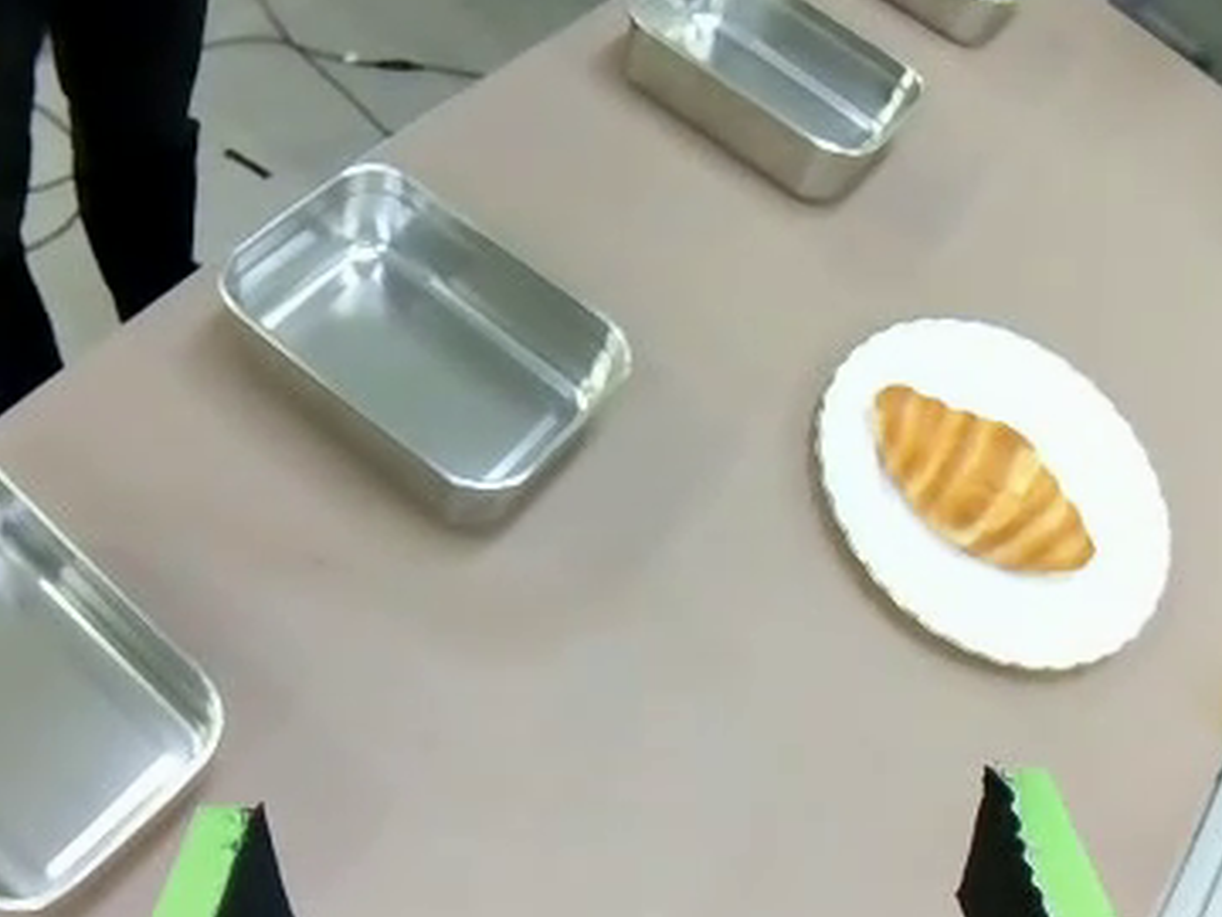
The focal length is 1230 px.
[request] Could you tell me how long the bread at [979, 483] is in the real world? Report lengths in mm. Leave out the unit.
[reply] 141
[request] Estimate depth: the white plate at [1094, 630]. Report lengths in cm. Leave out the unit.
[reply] 61.3
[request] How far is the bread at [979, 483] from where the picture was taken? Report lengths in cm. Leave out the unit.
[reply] 62.1
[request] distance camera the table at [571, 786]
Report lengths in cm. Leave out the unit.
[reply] 53.6
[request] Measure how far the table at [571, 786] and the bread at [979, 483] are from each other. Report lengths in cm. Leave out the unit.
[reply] 27.0
